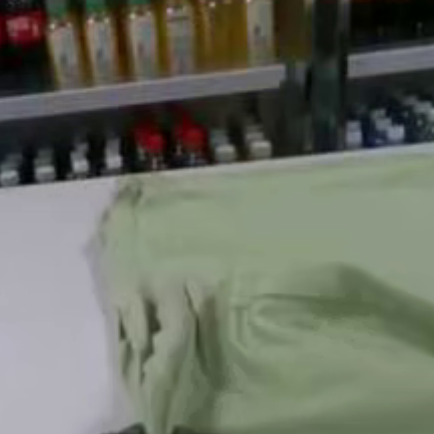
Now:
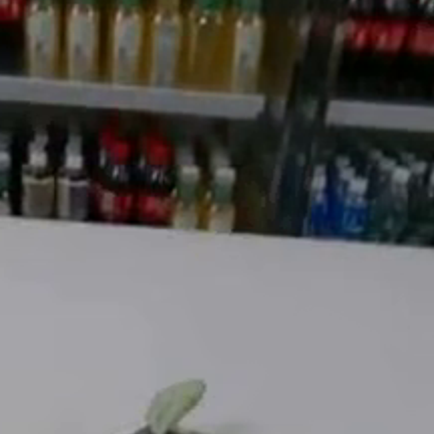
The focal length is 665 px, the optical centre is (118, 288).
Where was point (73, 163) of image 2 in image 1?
[113, 163]
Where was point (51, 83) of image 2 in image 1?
[79, 92]
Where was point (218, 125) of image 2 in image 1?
[248, 104]
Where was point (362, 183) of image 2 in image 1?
[400, 130]
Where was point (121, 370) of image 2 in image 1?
[134, 272]
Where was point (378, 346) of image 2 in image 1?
[367, 223]
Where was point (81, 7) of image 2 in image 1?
[96, 15]
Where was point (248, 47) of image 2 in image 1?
[259, 20]
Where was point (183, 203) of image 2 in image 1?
hidden
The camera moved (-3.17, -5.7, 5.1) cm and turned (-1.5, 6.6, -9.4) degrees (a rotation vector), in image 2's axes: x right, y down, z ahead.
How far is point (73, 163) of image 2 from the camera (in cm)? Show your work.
Same point in image 1: (113, 163)
Lens distortion: small
With the camera's turn undone = (113, 163) rotated by (1.5, -6.6, 9.4) degrees = (58, 139)
Disparity in y = 139 - 163 = -24 px
Pixels from centre = 139 - 288 = -149 px
Depth = (focal length * move down - pixels from centre * move ahead) / disparity = (665 * (-5.7) - (-149) * 5.1) / (-24) = (-3790.5 - (-759.9)) / (-24) = -3030.6 / (-24) = 126.3 cm
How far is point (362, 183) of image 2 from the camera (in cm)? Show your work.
Same point in image 1: (400, 130)
Lens distortion: small
With the camera's turn undone = (400, 130) rotated by (1.5, -6.6, 9.4) degrees = (337, 159)
Disparity in x = 337 - 362 = -25 px
Pixels from centre = 337 - 118 = 219 px
Depth = (focal length * move right - pixels from centre * move ahead) / disparity = (665 * (-3.17) - 219 * 5.1) / (-25) = (-2108.05 - 1116.9) / (-25) = -3224.95 / (-25) = 129.0 cm
